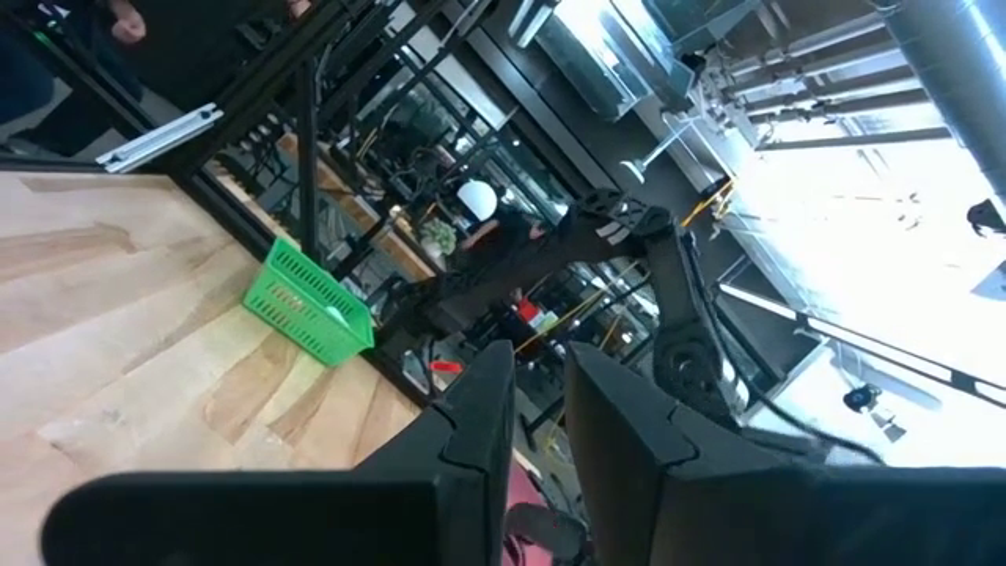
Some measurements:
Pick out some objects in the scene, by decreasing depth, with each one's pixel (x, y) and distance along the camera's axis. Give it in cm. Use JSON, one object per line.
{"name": "silver ventilation duct", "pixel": [956, 49], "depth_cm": 170.7}
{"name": "green plastic basket", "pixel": [302, 301], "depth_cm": 56.1}

